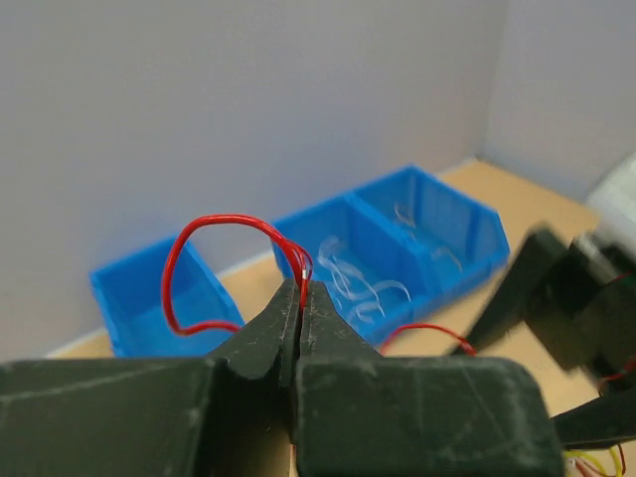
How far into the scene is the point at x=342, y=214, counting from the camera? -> around 67.6 cm
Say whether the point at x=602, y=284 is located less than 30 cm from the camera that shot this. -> yes
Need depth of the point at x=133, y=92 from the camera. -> around 49.6 cm
